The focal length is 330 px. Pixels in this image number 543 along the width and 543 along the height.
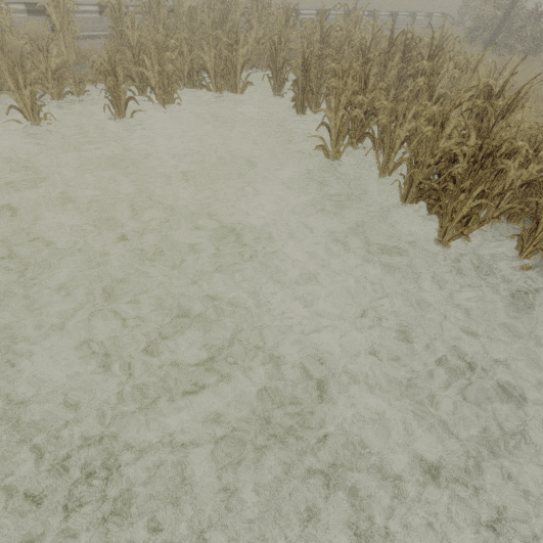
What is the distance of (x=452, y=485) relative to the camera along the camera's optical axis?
291 centimetres

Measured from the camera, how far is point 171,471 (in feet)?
9.45

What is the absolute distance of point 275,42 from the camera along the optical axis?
338 inches

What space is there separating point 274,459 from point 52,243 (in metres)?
4.29

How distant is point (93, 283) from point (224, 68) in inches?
269

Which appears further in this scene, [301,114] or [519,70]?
[519,70]

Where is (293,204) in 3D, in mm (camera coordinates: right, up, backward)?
(396, 1214, -5908)

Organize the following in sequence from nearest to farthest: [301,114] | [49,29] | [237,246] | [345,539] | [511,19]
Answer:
[345,539] → [237,246] → [301,114] → [49,29] → [511,19]

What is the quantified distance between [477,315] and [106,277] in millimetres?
4887

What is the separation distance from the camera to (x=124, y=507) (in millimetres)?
2656

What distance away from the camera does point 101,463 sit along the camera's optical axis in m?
2.86

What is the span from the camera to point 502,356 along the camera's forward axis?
383cm

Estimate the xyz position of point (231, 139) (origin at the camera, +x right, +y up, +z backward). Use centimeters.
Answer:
(-96, 313, -775)

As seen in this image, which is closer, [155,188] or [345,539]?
[345,539]

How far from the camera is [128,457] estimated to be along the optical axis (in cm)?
292

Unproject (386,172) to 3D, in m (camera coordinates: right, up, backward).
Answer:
(2.10, 1.82, -6.10)

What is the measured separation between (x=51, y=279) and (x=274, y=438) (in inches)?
138

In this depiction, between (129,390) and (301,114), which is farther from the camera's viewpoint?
(301,114)

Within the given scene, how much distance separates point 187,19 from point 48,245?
874 centimetres

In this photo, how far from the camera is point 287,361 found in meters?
3.70

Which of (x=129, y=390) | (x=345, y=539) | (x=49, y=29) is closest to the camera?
(x=345, y=539)

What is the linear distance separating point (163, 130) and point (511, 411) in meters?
8.45

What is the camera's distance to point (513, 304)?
14.4 feet
